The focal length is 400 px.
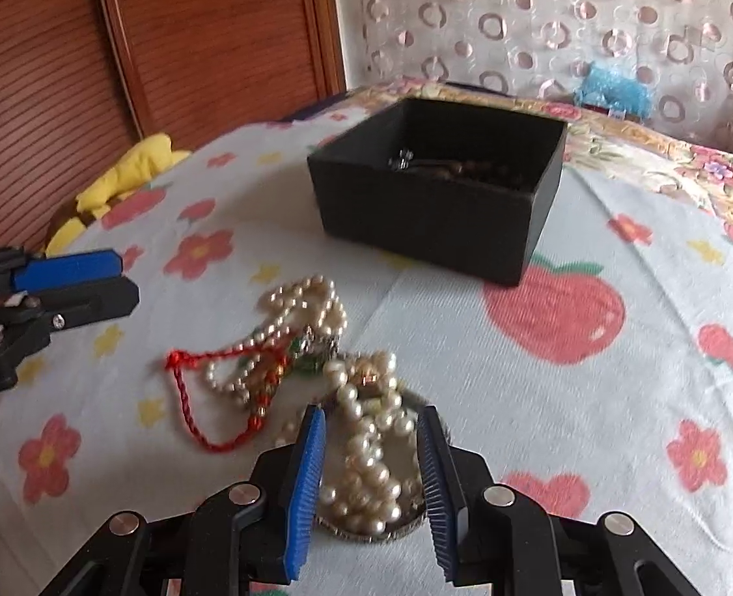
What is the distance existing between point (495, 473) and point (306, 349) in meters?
0.098

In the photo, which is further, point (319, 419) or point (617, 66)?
point (617, 66)

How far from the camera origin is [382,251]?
0.237 meters

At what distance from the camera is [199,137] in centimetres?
93.1

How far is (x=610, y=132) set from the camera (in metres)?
1.005

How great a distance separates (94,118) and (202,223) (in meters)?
0.710

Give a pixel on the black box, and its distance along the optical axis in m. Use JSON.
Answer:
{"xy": [437, 186], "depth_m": 0.185}

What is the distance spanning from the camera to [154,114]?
31.01 inches

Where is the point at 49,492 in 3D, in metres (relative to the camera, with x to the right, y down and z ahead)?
(-0.163, 0.096, 0.138)

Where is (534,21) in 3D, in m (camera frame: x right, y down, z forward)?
(0.798, -1.348, 1.470)

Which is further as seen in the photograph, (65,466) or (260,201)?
(260,201)

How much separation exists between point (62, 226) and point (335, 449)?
2.058 feet

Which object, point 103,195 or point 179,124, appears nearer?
point 103,195

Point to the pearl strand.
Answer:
[370,455]

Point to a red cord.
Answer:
[221,447]

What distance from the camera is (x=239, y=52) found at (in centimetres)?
93.5

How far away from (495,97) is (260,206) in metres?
1.263

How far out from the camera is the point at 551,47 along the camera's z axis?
1525 mm

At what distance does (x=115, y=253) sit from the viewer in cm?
17.8

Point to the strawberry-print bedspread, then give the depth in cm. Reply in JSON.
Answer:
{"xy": [664, 350], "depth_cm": 16.0}

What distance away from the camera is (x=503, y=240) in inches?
7.22
